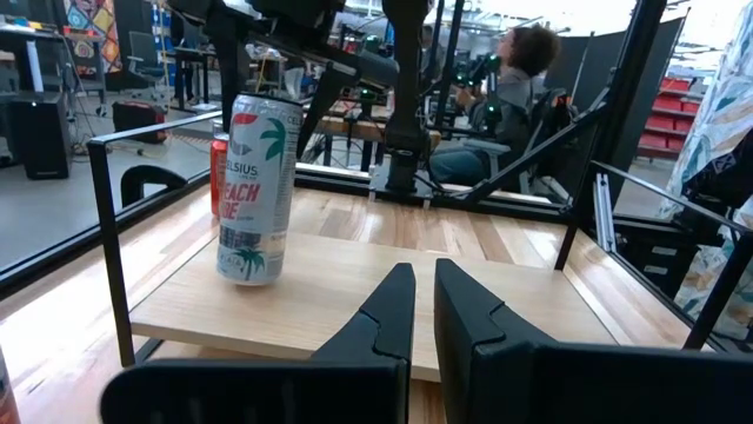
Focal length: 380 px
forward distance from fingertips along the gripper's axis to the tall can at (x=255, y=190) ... 19.1 centimeters.
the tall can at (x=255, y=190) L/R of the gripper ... Left.
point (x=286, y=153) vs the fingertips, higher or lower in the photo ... Higher.
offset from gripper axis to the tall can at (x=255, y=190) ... Left by 10.7 centimeters, then down by 2.8 centimeters.
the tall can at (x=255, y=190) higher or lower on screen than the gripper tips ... Higher.
